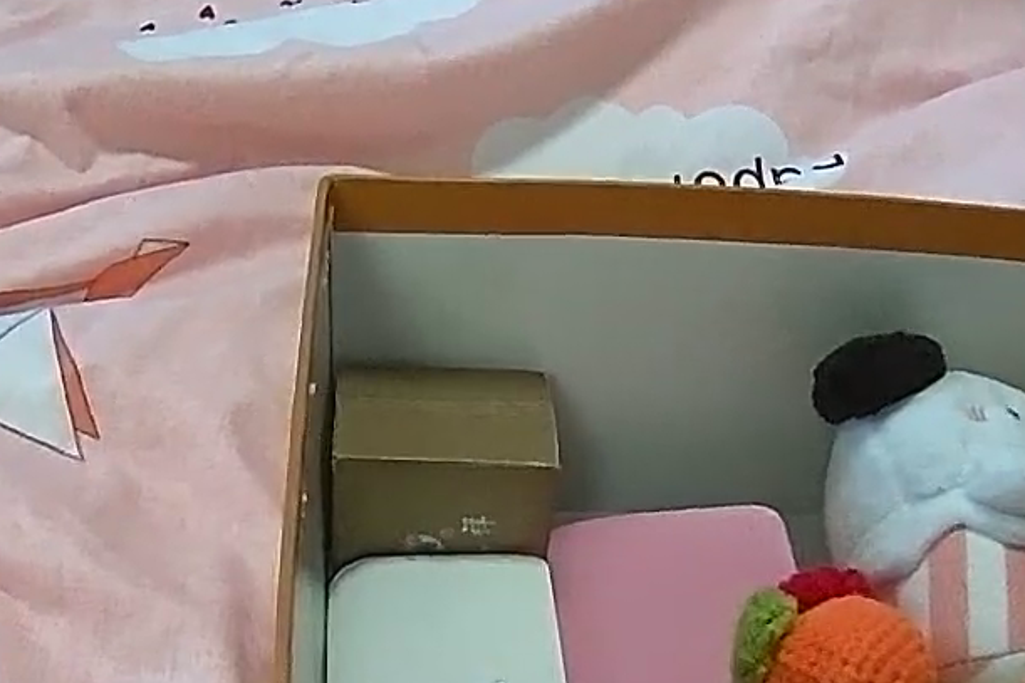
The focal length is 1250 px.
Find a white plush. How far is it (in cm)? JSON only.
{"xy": [953, 510], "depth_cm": 30.1}
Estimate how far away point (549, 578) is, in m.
0.32
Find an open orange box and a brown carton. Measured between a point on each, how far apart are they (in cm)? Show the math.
Open orange box: pixel (792, 213), depth ≈ 32.1 cm
Brown carton: pixel (440, 460), depth ≈ 31.3 cm
Difference across the image ≈ 11.5 cm
Depth difference = 32.1 − 31.3 = 0.8 cm
Distance = √(difference across the image² + depth difference²) = √(11.5² + 0.8²) = 11.5 cm
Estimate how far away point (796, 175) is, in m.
0.53
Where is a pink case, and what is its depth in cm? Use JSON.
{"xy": [661, 641], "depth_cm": 32.0}
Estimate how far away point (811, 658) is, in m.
0.27
